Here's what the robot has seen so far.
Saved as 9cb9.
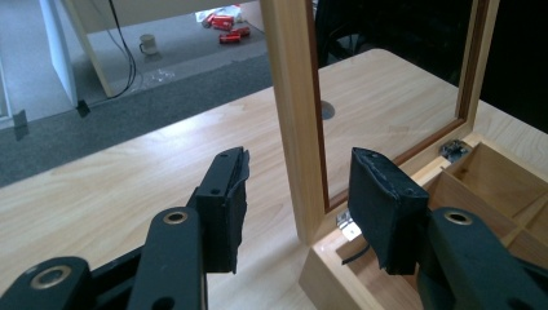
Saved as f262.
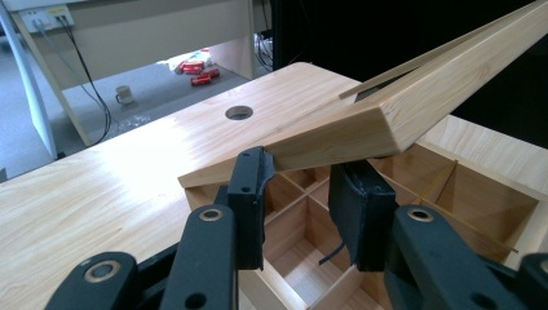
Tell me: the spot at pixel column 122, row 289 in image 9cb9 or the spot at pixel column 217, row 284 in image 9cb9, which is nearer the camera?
From the camera's viewpoint, the closer of the spot at pixel column 122, row 289 in image 9cb9 and the spot at pixel column 217, row 284 in image 9cb9 is the spot at pixel column 122, row 289 in image 9cb9.
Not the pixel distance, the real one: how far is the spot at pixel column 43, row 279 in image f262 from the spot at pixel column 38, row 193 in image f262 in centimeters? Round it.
The 3D distance between the spot at pixel column 43, row 279 in image f262 and the spot at pixel column 38, row 193 in image f262 comes to 14 cm.
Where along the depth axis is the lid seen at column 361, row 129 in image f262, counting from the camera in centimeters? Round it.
The distance from the camera to the lid seen at column 361, row 129 in image f262 is 7 cm.
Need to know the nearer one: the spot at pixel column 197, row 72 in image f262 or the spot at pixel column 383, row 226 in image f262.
Comparing how far the spot at pixel column 197, row 72 in image f262 and the spot at pixel column 383, row 226 in image f262 are from the camera, the nearer is the spot at pixel column 383, row 226 in image f262.
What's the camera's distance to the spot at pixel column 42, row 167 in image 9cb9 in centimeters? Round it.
The spot at pixel column 42, row 167 in image 9cb9 sits 113 cm from the camera.
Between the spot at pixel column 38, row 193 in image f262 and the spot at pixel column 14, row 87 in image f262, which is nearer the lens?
Between the spot at pixel column 14, row 87 in image f262 and the spot at pixel column 38, row 193 in image f262, the one closer to the camera is the spot at pixel column 38, row 193 in image f262.
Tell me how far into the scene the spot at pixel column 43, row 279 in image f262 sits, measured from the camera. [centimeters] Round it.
From the lens, the spot at pixel column 43, row 279 in image f262 is about 27 cm away.
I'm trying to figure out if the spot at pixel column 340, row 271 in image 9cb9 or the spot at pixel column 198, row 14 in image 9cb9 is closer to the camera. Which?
Measured from the camera, the closer of the spot at pixel column 340, row 271 in image 9cb9 and the spot at pixel column 198, row 14 in image 9cb9 is the spot at pixel column 340, row 271 in image 9cb9.
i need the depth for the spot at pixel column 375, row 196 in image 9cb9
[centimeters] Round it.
The spot at pixel column 375, row 196 in image 9cb9 is at a depth of 8 cm.
